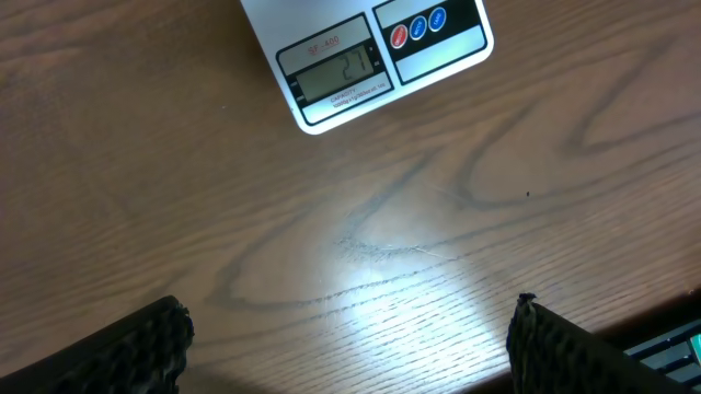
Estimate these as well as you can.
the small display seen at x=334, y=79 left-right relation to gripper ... Left.
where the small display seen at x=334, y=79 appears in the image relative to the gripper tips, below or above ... Above.
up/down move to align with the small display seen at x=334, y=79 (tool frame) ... Up 4 cm.
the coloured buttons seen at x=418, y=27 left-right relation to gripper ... Right.
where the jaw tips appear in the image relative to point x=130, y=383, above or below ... Above.
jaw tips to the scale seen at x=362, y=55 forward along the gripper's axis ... 19 cm.
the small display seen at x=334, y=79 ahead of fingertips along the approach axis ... 19 cm.
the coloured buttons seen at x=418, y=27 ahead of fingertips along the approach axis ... 20 cm.
